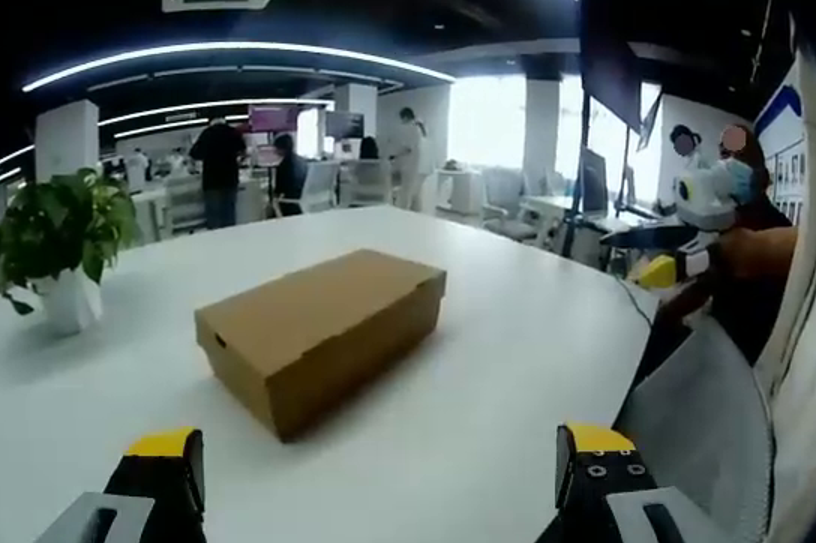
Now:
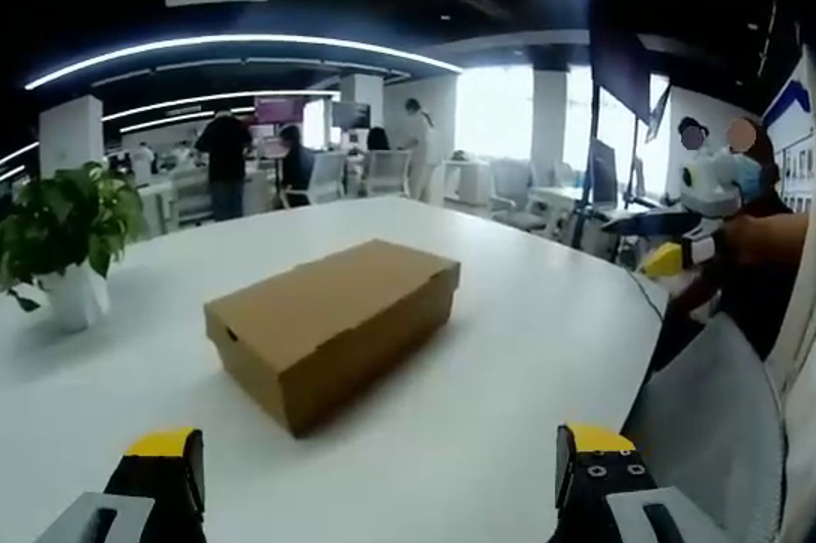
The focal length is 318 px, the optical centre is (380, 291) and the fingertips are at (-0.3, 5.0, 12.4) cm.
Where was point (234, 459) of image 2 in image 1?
[228, 461]
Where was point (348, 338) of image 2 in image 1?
[334, 345]
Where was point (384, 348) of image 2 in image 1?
[370, 356]
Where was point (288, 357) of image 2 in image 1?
[275, 363]
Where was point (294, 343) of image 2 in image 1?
[281, 349]
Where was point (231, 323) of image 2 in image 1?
[220, 329]
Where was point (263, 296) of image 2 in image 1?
[252, 303]
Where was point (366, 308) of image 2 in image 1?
[353, 315]
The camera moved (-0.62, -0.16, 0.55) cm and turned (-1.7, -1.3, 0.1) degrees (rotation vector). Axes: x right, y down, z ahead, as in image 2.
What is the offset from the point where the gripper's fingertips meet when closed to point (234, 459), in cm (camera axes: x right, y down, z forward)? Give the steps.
Match in image 1: (228, 461)
Lens distortion: too large to triangulate
Depth by eye ~ 24.2 cm
Right of the camera ~ -13.5 cm
Down from the camera ~ 15.6 cm
Offset = (right, down, depth) - fingertips = (-13.5, 15.6, 24.2) - (-0.3, 5.0, 12.4) = (-13.2, 10.6, 11.8) cm
Is that point where the fingertips would close? no
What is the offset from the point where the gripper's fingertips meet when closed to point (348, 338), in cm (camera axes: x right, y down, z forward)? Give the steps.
Match in image 1: (334, 345)
Lens distortion: small
With the camera's turn undone = (334, 345) rotated by (1.7, 1.3, -0.1) degrees = (342, 335)
Disparity in x = 342 - 348 = -6 px, too small to triangulate
Depth by eye ~ 28.7 cm
Right of the camera = (x - centre x) * depth / focal length = (348 - 380) * 28.7 / 318 = -2.9 cm
Down from the camera = (y - centre y) * depth / focal length = (338 - 291) * 28.7 / 318 = 4.2 cm
Offset = (right, down, depth) - fingertips = (-2.9, 4.2, 28.7) - (-0.3, 5.0, 12.4) = (-2.6, -0.8, 16.3) cm
Is that point where the fingertips would close? no
